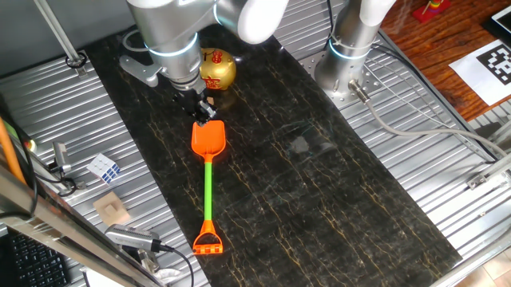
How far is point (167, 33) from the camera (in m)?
0.630
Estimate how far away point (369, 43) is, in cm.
104.5
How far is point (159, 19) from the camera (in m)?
0.600
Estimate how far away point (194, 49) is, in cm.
70.3
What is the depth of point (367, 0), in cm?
88.0
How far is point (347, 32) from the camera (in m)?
1.006
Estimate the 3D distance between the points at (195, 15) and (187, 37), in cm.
4.8
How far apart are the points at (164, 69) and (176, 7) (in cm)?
15.1
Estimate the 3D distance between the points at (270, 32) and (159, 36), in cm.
19.2
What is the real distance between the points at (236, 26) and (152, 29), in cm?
14.1
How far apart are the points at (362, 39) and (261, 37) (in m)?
0.486
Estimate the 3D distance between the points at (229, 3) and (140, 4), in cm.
14.1
